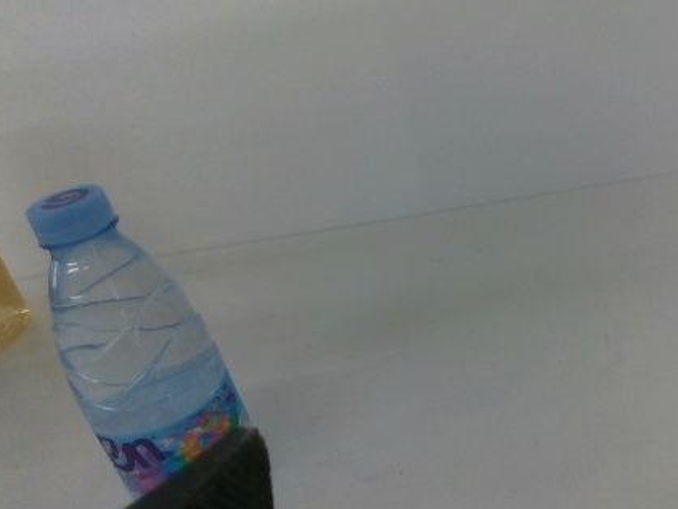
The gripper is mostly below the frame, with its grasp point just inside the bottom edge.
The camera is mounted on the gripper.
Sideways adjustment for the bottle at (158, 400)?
That's 13.9 cm to the left.
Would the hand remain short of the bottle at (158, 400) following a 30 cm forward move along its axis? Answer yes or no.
no
